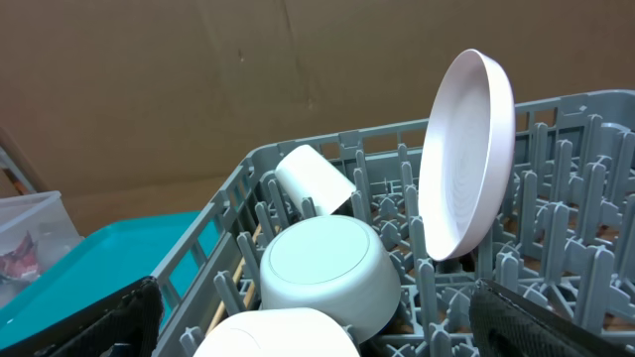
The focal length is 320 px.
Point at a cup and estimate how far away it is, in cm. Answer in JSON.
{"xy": [313, 178], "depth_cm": 37.1}
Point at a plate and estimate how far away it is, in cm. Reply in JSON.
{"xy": [465, 159], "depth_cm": 29.5}
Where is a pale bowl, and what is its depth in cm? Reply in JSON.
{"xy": [327, 273], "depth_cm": 22.2}
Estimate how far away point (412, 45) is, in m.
0.519
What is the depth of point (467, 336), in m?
0.244
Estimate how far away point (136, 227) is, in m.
0.559
